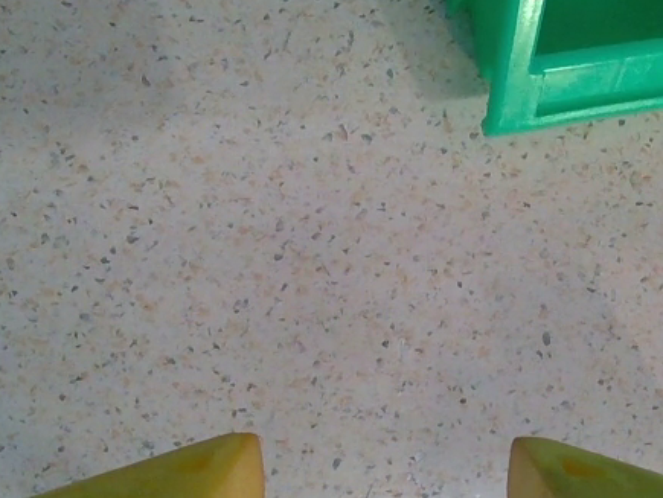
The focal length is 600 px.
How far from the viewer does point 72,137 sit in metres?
0.221

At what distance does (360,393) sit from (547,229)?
0.320 feet

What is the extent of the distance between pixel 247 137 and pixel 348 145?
0.123ft

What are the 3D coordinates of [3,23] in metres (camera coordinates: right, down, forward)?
(-0.116, -0.080, 0.219)

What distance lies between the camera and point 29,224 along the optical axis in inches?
8.68

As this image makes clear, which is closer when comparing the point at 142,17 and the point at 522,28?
the point at 522,28

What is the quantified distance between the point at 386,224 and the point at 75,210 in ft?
0.373

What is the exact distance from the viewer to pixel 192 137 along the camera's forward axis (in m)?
0.222

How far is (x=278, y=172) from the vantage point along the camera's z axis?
0.735 ft

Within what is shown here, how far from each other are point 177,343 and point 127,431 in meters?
0.037

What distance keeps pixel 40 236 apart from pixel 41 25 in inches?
2.99

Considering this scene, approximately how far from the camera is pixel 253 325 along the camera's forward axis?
22.5cm

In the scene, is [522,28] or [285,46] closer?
[522,28]

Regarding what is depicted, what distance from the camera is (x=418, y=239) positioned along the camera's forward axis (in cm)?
22.7

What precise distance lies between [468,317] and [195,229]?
0.109 m

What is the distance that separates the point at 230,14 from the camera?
222mm

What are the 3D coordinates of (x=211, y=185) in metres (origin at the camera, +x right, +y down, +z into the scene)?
(-0.044, -0.024, 0.223)

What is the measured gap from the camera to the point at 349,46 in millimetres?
224

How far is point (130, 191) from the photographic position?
222 millimetres

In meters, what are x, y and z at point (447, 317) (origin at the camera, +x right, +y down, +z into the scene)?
(0.045, 0.027, 0.228)
